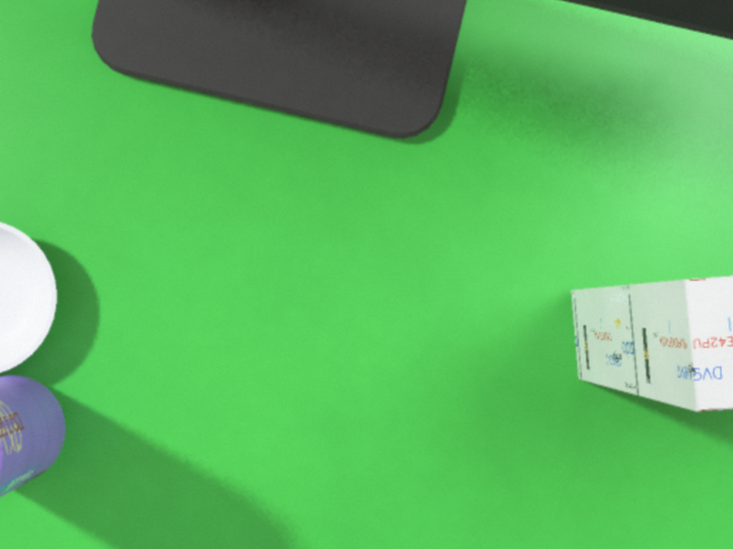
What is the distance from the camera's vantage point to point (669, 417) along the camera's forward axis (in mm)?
612

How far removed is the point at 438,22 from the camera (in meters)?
0.607

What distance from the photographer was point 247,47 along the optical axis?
1.977 ft

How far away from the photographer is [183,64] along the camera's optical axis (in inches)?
23.67

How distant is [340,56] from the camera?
1.982ft

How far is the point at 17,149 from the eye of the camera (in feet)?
1.988

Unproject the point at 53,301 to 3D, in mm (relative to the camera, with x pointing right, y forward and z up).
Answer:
(-185, 582, -16)

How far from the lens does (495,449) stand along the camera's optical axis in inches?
23.94

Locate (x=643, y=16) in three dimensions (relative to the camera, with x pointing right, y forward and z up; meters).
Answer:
(0.149, 0.540, 0.139)

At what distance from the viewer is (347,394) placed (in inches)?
23.88

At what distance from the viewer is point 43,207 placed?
605 mm

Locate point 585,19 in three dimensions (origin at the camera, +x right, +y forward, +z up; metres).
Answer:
(0.135, 0.620, 0.158)
